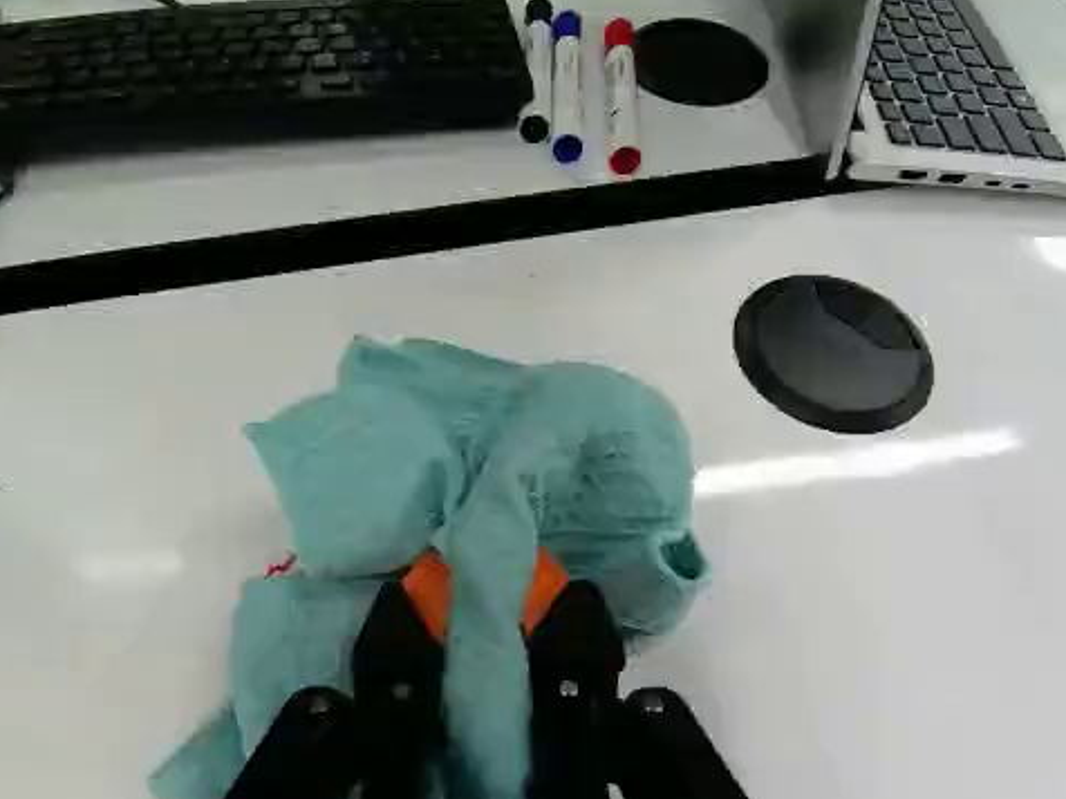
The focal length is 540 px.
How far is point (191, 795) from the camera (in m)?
0.175
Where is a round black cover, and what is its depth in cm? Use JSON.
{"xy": [831, 352], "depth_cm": 24.8}
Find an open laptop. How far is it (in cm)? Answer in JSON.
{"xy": [966, 66], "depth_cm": 31.4}
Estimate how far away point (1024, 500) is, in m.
0.223
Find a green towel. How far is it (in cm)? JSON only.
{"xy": [585, 446], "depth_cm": 14.7}
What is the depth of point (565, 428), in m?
0.146
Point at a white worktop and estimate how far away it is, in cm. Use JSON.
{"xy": [910, 771], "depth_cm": 18.3}
